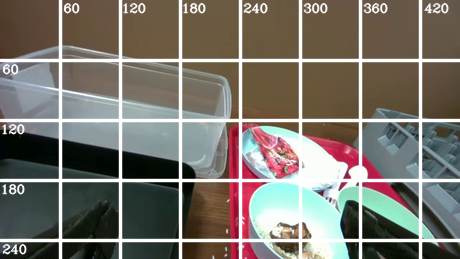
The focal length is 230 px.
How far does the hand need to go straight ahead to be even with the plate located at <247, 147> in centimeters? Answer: Moving straight along its axis, the tool tip reaches the level of the plate located at <247, 147> after 31.1 cm.
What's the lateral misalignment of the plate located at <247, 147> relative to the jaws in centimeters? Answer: The off-center distance of the plate located at <247, 147> from the gripper centerline is 3.2 cm right.
